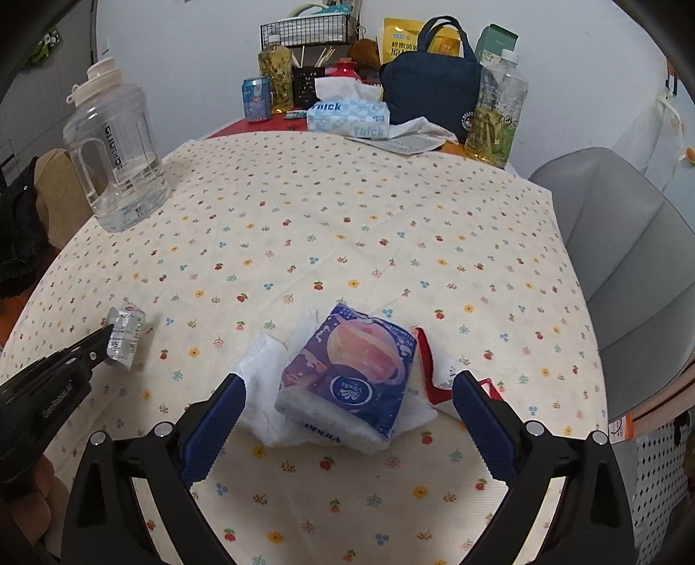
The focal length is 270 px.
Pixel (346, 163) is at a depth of 327 mm.
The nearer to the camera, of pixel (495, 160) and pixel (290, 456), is pixel (290, 456).
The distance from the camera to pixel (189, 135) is 864 mm.
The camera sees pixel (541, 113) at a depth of 525 mm.
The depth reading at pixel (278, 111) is 550 mm.
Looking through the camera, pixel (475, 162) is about 355 mm away.
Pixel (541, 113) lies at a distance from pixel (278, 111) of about 807 mm.
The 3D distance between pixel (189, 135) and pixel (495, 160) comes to 1178 mm.
